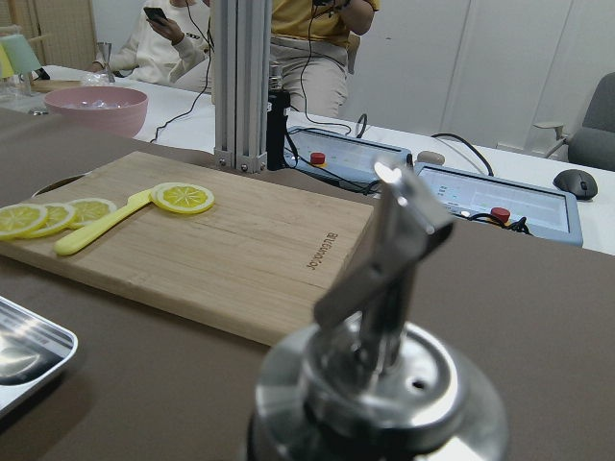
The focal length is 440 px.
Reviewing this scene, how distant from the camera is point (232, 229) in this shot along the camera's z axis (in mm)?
435

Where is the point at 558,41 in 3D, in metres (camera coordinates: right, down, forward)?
(1.114, -0.836, 1.972)

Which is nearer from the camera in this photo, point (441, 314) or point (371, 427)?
point (371, 427)

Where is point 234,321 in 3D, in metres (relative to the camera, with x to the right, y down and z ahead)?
(-0.054, 0.068, 0.325)

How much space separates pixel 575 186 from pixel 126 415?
0.922 m

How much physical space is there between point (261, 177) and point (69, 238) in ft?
0.841

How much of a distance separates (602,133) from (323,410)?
215.8 cm

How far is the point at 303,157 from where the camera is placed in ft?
2.908

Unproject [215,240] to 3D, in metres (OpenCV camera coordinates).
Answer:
(-0.086, 0.011, 0.413)

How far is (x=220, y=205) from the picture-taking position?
0.476 meters

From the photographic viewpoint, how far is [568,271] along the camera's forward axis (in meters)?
0.450

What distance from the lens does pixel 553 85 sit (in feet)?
6.743

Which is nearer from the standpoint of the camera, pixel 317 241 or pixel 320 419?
pixel 320 419

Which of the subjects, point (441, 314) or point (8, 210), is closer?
point (441, 314)

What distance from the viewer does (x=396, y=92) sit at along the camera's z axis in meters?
2.316

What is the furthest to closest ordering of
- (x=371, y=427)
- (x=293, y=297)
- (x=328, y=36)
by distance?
(x=328, y=36) > (x=293, y=297) > (x=371, y=427)

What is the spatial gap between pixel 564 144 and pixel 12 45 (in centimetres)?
208.5

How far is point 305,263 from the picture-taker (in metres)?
0.392

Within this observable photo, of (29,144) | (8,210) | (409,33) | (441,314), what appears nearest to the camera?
(441,314)

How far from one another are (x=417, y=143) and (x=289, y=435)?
40.72 inches

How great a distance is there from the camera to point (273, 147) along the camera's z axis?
0.697 metres

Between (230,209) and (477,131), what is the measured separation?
208.7cm

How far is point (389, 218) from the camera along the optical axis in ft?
0.485
